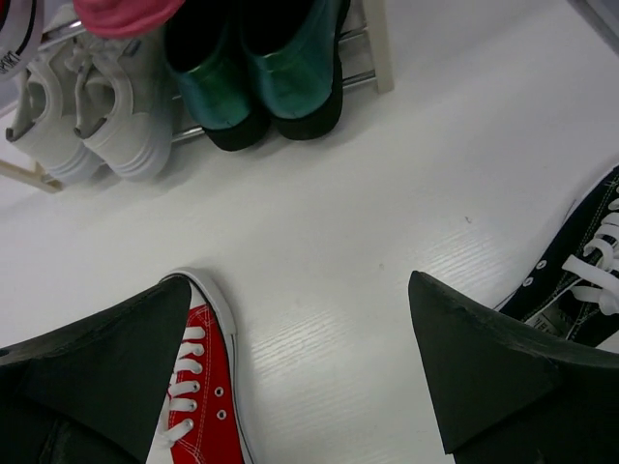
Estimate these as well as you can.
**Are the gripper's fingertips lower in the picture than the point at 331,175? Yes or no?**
yes

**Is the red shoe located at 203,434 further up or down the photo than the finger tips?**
down

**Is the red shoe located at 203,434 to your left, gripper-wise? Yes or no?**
yes

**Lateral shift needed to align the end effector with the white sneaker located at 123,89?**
0.183 m left

